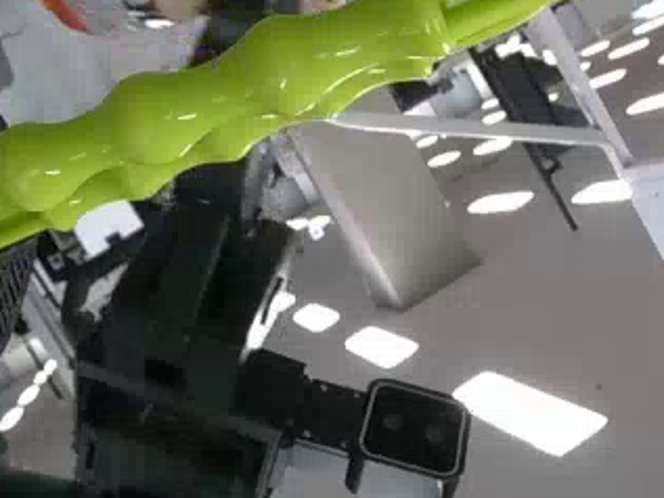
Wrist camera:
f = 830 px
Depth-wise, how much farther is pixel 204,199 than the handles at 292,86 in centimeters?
That's about 17.8 cm.
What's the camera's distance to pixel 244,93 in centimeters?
It's 12.3 cm away.
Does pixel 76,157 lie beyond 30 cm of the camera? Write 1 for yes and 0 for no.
0
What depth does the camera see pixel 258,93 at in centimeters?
Pixel 258,93 sits about 12.3 cm away.
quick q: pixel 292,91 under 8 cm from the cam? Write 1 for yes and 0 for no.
0
